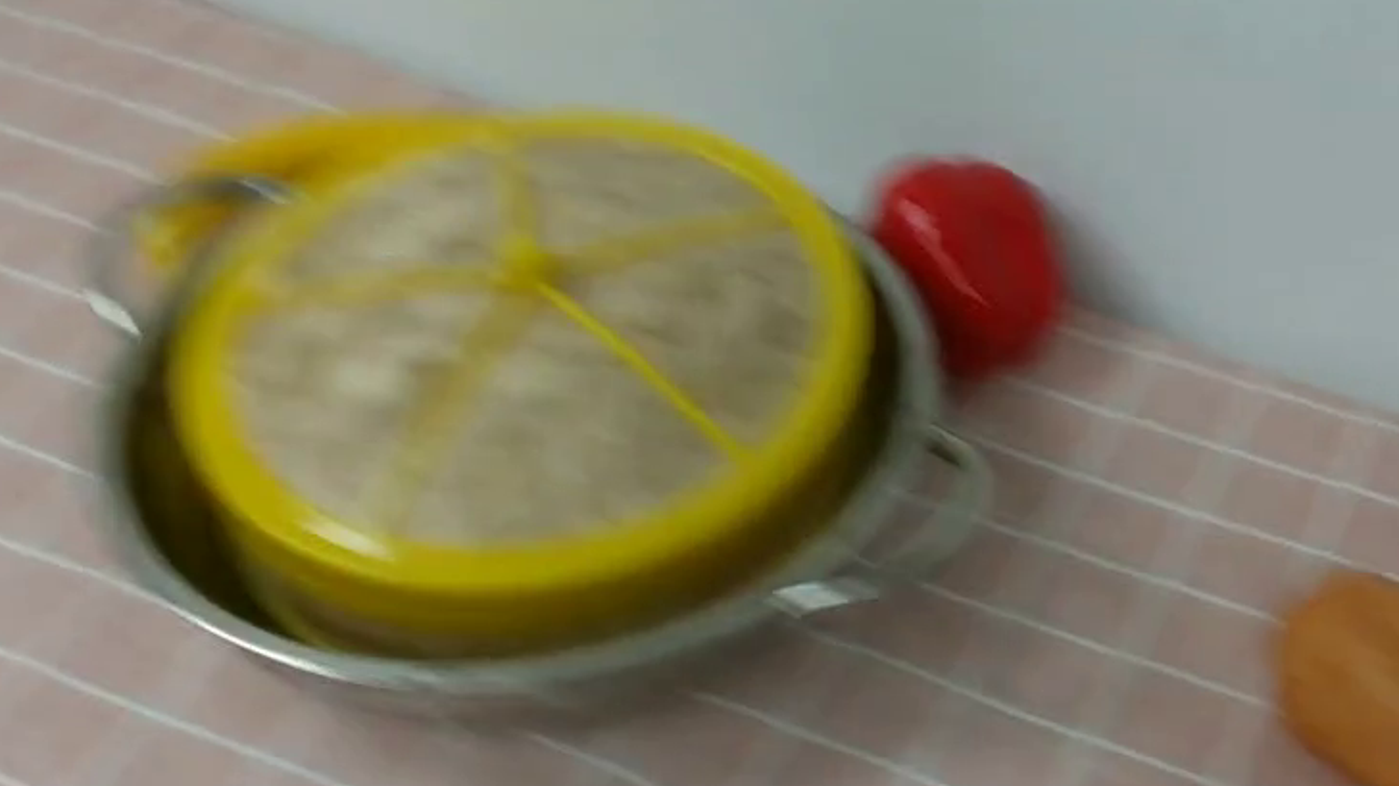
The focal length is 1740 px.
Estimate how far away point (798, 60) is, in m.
0.747
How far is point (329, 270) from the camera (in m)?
0.595
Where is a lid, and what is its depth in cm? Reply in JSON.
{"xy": [527, 343], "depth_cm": 56.4}
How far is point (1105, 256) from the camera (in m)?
0.741
